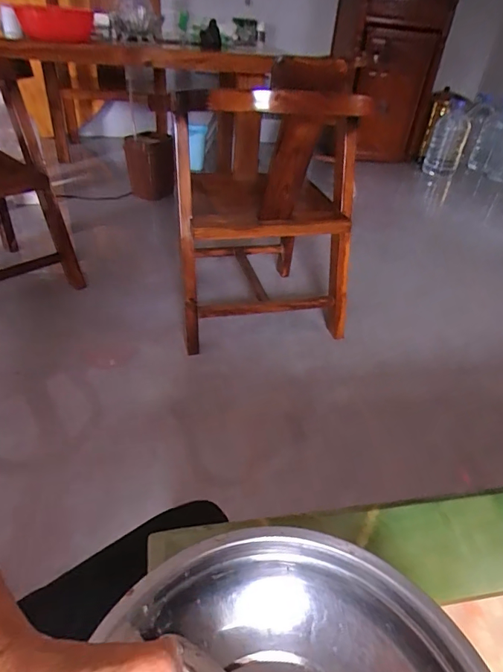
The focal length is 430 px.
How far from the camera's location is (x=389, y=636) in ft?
1.009

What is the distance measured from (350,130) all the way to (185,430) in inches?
38.52

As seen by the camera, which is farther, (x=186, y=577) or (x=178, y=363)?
(x=178, y=363)

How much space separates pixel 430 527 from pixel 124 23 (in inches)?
98.92

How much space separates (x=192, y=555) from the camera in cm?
30.8

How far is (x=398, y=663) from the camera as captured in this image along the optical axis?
0.987 feet

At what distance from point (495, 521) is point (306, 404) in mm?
808

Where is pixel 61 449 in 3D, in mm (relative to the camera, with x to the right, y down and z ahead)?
(-579, 345, 1308)

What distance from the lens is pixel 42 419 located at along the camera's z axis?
1.325m

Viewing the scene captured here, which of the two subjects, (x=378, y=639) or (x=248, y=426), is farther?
(x=248, y=426)

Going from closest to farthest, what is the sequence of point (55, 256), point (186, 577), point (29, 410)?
1. point (186, 577)
2. point (29, 410)
3. point (55, 256)

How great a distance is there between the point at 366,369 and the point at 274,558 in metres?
1.068

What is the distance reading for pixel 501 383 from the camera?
1395 millimetres

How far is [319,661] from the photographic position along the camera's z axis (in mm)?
320

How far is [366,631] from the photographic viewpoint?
315mm

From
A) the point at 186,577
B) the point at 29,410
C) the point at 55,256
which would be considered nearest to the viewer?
the point at 186,577

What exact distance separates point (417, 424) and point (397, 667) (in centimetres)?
97.0

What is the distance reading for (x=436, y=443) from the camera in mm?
1176

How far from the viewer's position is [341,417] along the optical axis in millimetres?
1217

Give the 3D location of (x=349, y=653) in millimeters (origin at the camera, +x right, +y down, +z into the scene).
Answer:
(72, 234, 317)

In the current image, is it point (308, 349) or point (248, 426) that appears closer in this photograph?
point (248, 426)

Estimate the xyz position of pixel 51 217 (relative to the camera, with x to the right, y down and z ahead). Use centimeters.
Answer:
(-68.1, -40.5, 146.6)

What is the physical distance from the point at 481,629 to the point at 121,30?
263.7 cm
